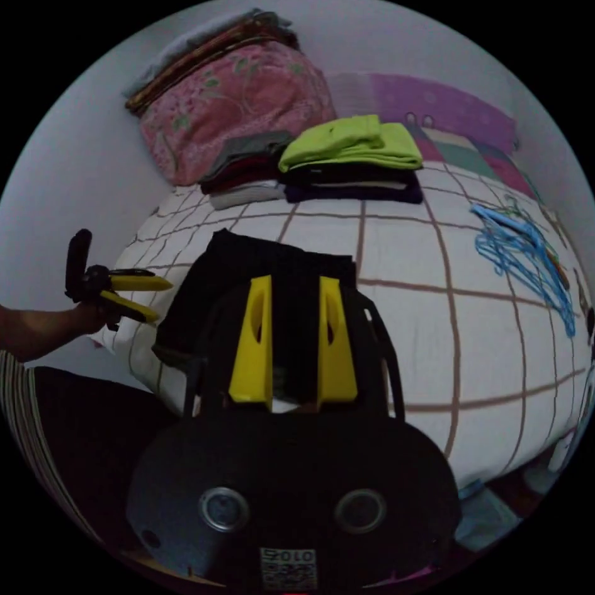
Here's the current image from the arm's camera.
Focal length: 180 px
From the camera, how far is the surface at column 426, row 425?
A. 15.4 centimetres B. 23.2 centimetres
A
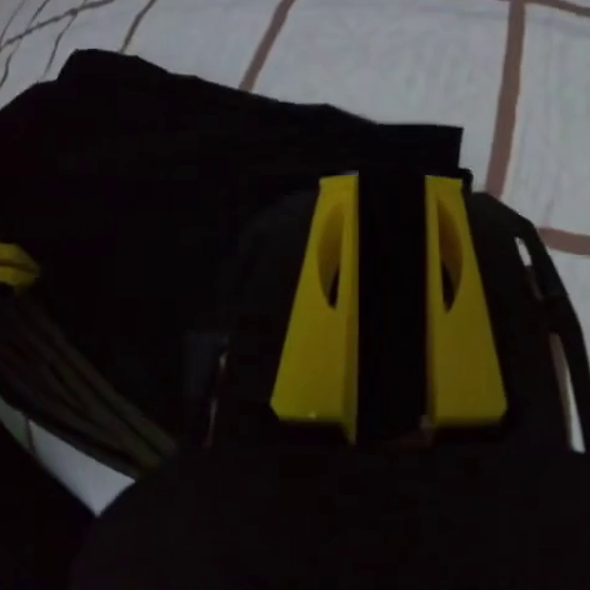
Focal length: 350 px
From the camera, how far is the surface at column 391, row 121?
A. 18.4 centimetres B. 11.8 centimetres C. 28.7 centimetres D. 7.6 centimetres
A
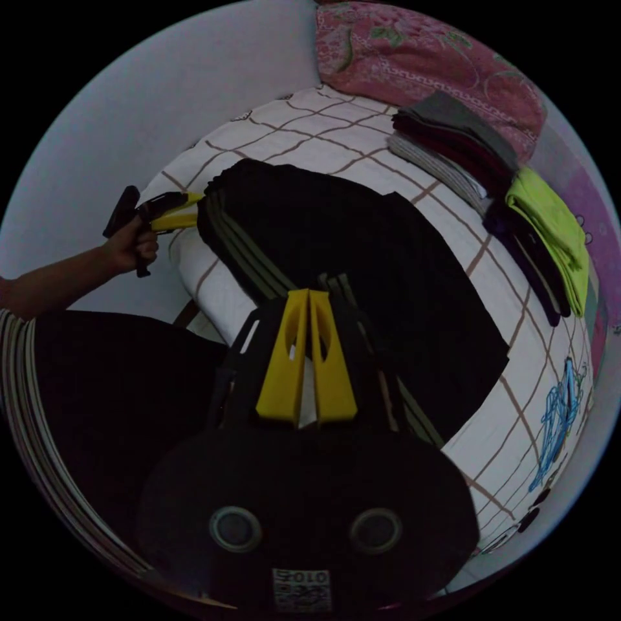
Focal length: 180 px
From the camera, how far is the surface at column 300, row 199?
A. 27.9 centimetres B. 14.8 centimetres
A
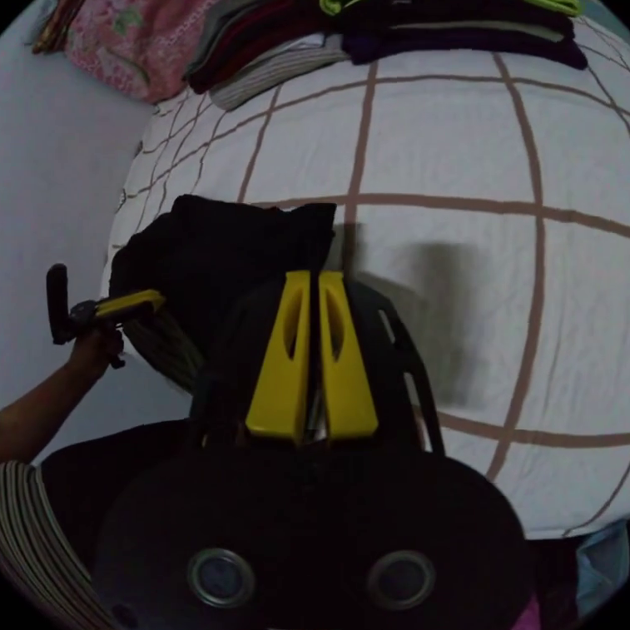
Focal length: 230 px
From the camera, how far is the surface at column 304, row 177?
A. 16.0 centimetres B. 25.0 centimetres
B
